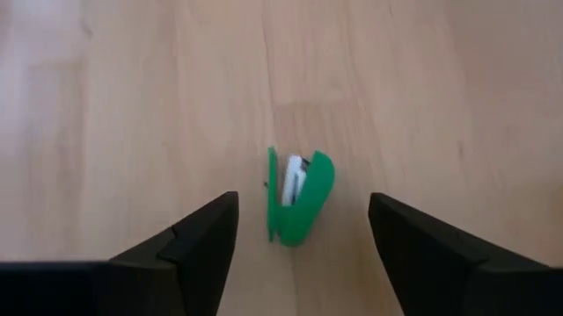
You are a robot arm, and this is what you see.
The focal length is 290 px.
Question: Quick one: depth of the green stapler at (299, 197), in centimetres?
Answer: Estimated at 11.3 cm.

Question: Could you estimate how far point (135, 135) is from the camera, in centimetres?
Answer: Estimated at 14.2 cm.

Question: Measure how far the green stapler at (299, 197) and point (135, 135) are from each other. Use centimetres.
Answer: 8.9 cm

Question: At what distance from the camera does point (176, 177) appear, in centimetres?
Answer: 13.6 cm.

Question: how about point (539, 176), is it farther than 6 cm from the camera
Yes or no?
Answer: Yes

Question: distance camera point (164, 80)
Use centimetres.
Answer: Somewhere near 14.8 cm.

